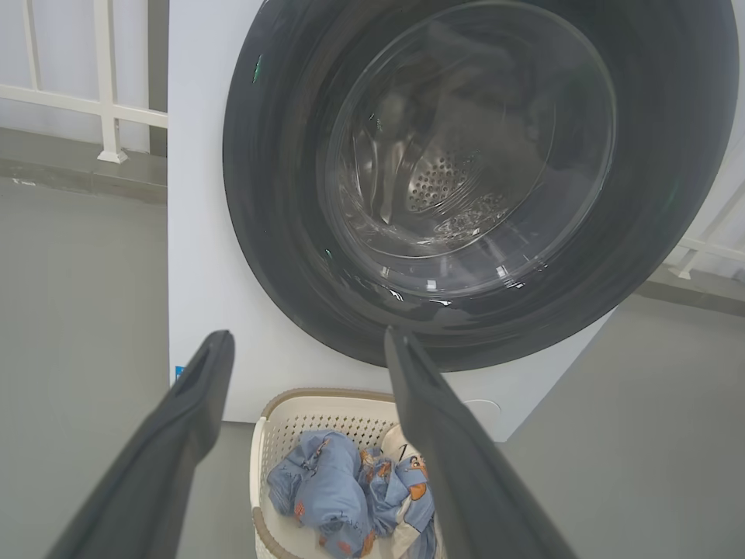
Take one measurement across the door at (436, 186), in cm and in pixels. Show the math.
Actual size ≈ 47.1 cm
Endpoints: (223, 186), (711, 186)
Size in the image = 711 − 223 = 488 px
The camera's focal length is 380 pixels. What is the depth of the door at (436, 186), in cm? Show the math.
Depth = focal length × actual size ÷ size in the image = 380 × 47.1 ÷ 488 = 36.7 cm
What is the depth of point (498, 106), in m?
0.389
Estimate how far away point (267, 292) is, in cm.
41.8
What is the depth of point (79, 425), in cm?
53.2
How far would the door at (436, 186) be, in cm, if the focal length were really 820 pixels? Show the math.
Depth = focal length × actual size ÷ size in the image = 820 × 47.1 ÷ 488 = 79.1 cm
